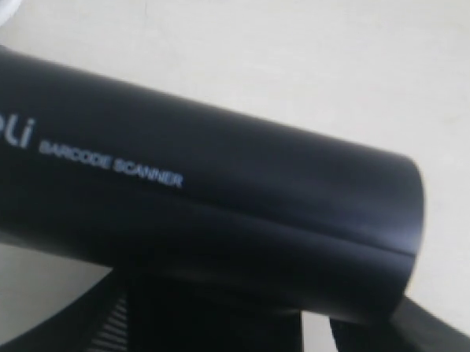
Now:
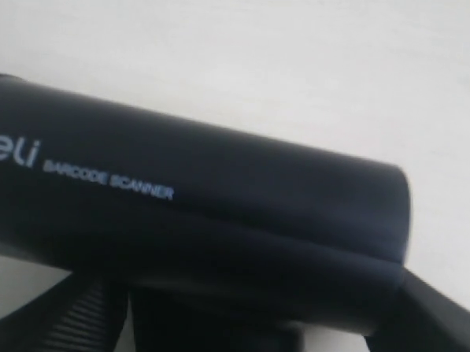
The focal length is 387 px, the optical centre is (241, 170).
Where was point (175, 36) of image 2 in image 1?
[192, 70]
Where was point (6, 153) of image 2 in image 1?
moved
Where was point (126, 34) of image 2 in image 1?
[149, 66]
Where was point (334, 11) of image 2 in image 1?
[333, 56]
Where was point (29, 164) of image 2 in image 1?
moved
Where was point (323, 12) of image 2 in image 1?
[324, 57]
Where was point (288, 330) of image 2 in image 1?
moved
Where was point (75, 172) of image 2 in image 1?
moved
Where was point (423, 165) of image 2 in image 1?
hidden
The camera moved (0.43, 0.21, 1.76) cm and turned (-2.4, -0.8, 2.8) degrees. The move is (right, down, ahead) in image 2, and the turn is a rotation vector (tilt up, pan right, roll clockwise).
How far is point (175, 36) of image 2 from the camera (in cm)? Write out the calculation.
Match in image 1: (192, 70)
Lens distortion: small
Without the rotation = (192, 70) rotated by (2.4, 0.8, -2.8) degrees = (192, 55)
Parallax in y = 55 - 36 = 19 px
Pixels from centre = 55 - 170 = -115 px
Depth = (focal length * move down - pixels from centre * move ahead) / parallax = (387 * 0.21 - (-115) * 1.76) / 19 = (81.27 - (-202.4)) / 19 = 283.67 / 19 = 14.9 cm
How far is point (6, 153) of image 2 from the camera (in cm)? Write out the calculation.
Match in image 1: it moved, so can't triangulate
Depth by eye: about 7.9 cm
